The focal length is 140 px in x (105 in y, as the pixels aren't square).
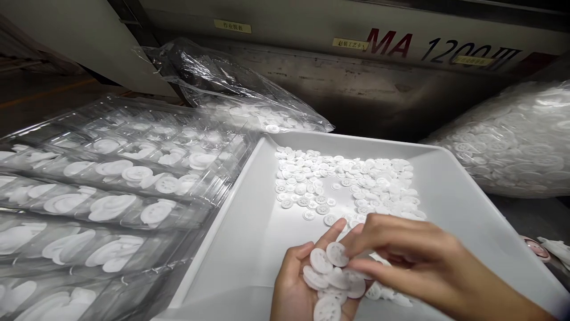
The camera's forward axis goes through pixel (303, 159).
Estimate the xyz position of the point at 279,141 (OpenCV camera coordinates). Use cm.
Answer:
(-6.8, -6.7, 40.1)

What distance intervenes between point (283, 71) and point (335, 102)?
186 millimetres

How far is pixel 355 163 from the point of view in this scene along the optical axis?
1.346ft

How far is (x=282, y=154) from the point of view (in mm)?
386

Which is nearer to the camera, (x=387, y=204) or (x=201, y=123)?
(x=201, y=123)

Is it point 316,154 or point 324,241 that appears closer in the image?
point 324,241

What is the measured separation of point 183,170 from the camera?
0.220 metres

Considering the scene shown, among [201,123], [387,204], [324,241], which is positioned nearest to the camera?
[324,241]

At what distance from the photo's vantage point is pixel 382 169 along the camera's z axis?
0.396 meters

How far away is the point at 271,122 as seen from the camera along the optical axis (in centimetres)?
34.4

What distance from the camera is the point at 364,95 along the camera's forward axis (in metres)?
0.406

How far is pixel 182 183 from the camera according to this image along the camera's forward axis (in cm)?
19.4

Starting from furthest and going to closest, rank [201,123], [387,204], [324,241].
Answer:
[387,204] → [201,123] → [324,241]

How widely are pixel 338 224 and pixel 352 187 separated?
7.74 inches

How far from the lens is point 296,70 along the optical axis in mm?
361

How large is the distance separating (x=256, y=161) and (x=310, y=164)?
0.480 feet

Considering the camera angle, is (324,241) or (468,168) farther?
(468,168)

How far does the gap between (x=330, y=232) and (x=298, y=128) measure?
0.977 ft

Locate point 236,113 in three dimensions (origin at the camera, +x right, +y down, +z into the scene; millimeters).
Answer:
(-153, -143, 328)

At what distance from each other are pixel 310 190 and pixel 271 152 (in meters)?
0.162

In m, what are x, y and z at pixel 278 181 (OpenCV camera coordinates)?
(-0.059, 0.069, 0.347)

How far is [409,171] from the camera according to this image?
0.392 metres

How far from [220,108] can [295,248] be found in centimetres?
37.6
